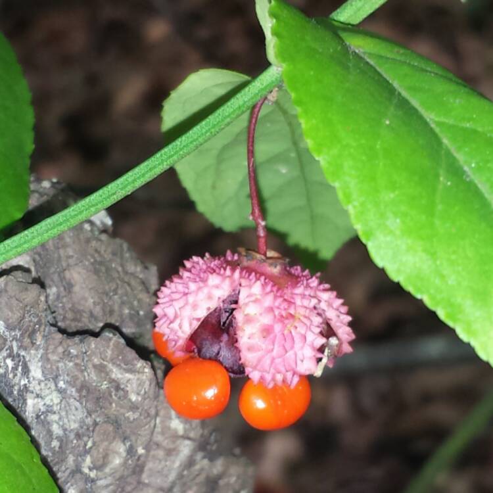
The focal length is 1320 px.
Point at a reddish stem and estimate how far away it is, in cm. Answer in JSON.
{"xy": [253, 181], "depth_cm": 11.8}
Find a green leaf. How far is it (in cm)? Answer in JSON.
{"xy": [274, 164], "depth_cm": 13.6}
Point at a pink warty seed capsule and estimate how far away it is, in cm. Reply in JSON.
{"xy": [254, 316], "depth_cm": 11.2}
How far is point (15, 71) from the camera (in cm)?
12.6
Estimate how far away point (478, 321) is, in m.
0.099
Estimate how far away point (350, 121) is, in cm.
10.0
